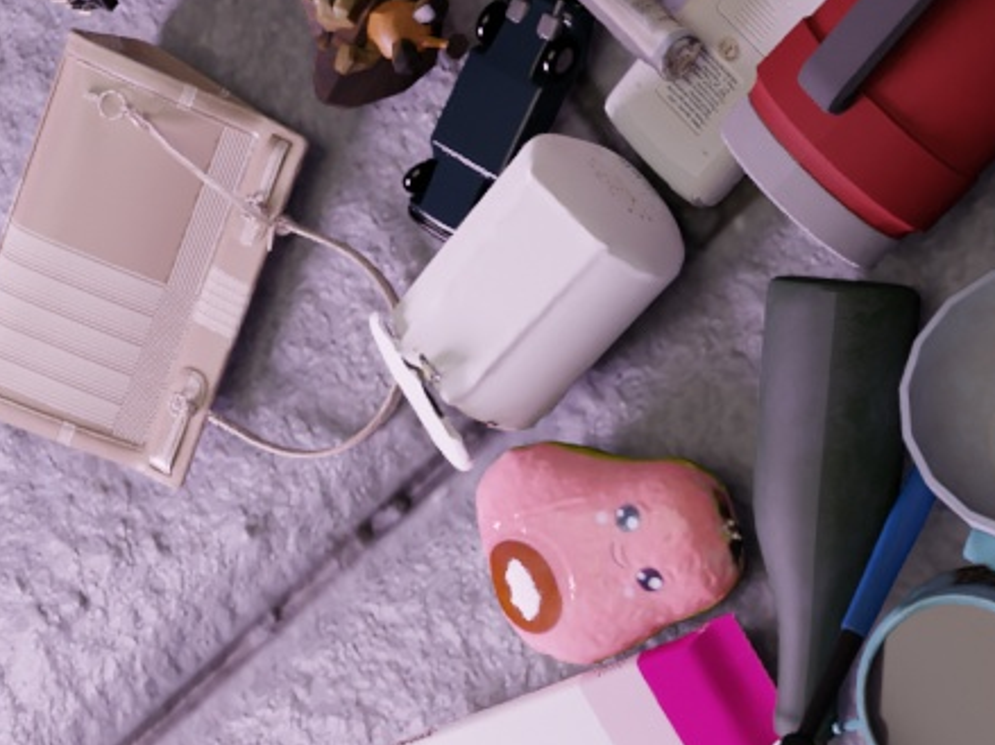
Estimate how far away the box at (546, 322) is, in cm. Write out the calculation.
Edges: (639, 171), (413, 411)
Actual size ≈ 12.8 cm
Size in the image = √((639 − 413)² + (411 − 171)²) = 330 px
Focal length ≈ 2080 px
Depth = focal length × actual size ÷ size in the image = 2080 × 12.8 ÷ 330 = 80.7 cm
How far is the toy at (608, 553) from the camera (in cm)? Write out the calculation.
Edges: (480, 550), (743, 550)
Actual size ≈ 10.1 cm
Size in the image = 743 − 480 = 263 px
Depth = focal length × actual size ÷ size in the image = 2080 × 10.1 ÷ 263 = 79.9 cm
